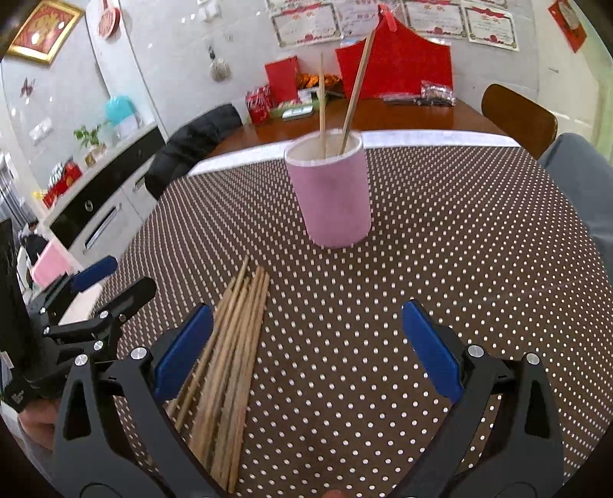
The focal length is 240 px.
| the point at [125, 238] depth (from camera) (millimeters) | 944 |
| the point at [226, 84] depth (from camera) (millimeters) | 929 |
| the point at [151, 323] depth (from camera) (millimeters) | 248 |
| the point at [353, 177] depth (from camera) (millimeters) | 215 |
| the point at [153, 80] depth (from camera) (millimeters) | 904 |
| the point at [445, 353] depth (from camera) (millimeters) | 68 |
